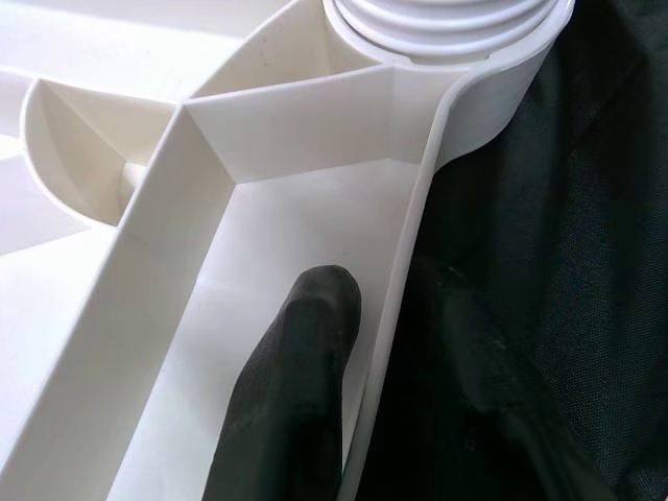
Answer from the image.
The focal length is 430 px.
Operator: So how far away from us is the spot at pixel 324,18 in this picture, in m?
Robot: ~0.123 metres
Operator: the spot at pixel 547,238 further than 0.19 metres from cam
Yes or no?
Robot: no
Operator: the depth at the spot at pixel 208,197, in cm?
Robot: ~12.6 centimetres
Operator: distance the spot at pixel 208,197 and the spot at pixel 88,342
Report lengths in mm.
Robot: ~53 millimetres
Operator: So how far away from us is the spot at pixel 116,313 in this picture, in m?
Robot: ~0.097 metres
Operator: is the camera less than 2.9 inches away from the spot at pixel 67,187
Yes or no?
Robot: no
